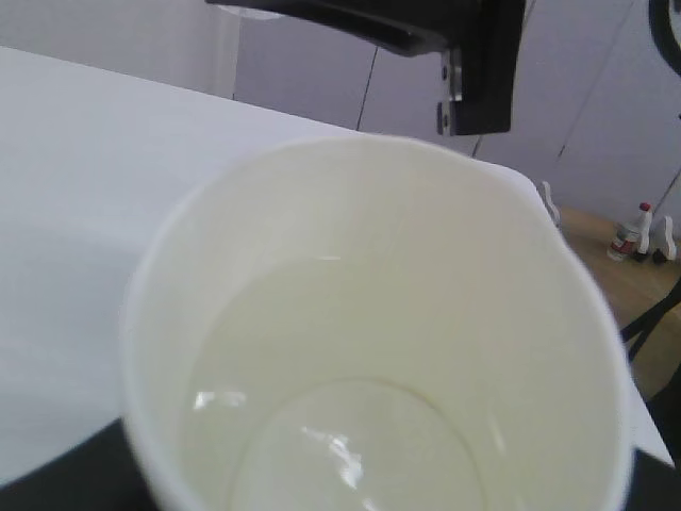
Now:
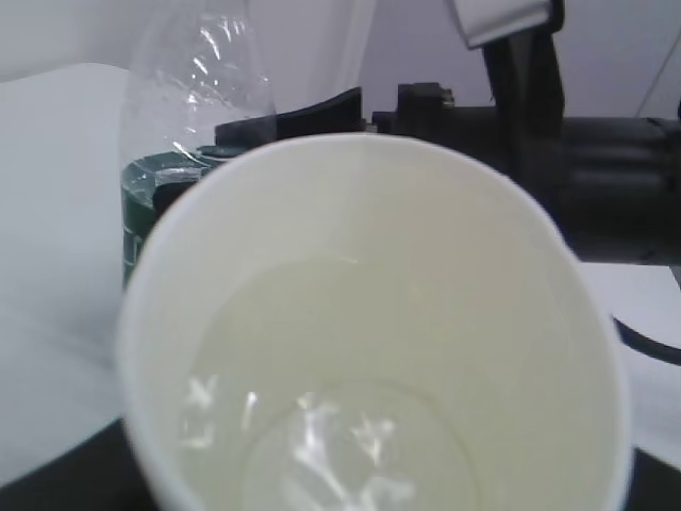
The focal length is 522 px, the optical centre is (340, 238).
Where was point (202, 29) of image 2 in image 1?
out of view
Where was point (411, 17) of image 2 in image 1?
out of view
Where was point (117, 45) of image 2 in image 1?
out of view
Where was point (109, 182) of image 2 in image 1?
out of view
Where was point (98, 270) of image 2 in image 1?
out of view
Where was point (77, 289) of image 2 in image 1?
out of view
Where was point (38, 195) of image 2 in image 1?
out of view
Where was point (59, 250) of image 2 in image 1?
out of view
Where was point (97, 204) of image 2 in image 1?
out of view
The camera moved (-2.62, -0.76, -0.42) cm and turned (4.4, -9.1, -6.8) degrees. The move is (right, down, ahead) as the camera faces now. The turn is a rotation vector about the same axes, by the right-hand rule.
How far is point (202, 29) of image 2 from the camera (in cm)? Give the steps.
In image 1: out of view, so can't triangulate
Depth ≈ 17.8 cm
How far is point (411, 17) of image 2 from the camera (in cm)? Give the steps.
In image 1: out of view, so can't triangulate
Depth ≈ 142.5 cm
